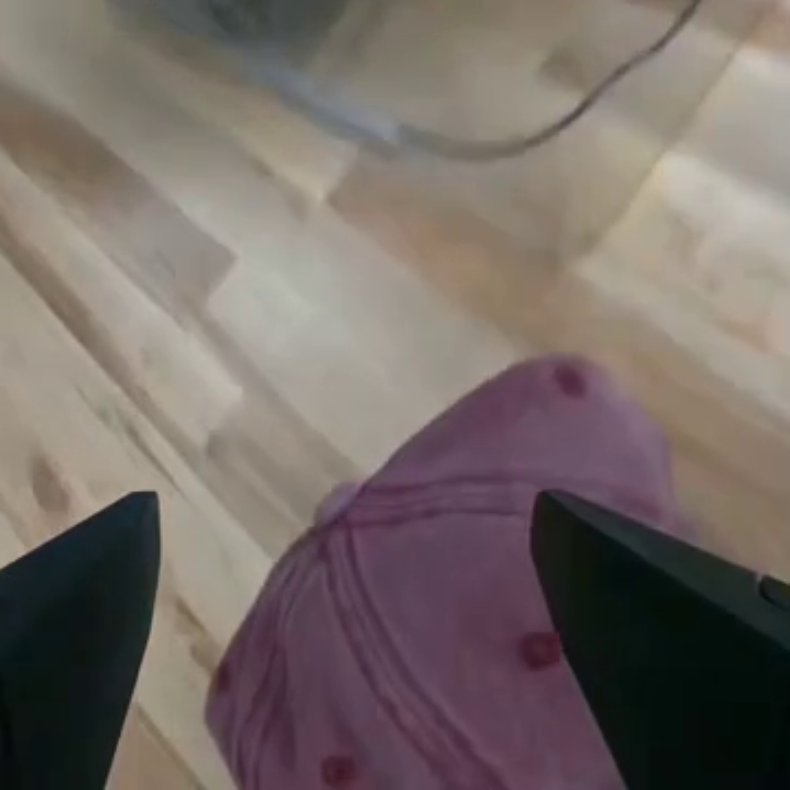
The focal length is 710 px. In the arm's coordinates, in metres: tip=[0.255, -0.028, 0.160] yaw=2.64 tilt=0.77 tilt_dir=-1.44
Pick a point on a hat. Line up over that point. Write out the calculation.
Hat: at (466, 604)
Where the gripper would land: (492, 536)
Offset right in the image ≈ -0.006 m
Offset up in the image ≈ -0.016 m
Image right, in the arm's axes = (cos(yaw), sin(yaw)) = (cos(2.64), sin(2.64)) = (-0.877, 0.481)
Image up, in the arm's axes = (-sin(yaw), cos(yaw)) = (-0.481, -0.877)
Move = offset right × image right + offset up × image up = -0.006 × (-0.877, 0.481) + (-0.016) × (-0.481, -0.877) = (0.013, 0.011) m
Target = tip + move = (0.255, -0.028) + (0.013, 0.011) = (0.268, -0.017) m
Distance to move = √(0.013² + 0.011²) = 0.017 m
Lined up already (within 0.02 m)? 0.017 < 0.02, so yes
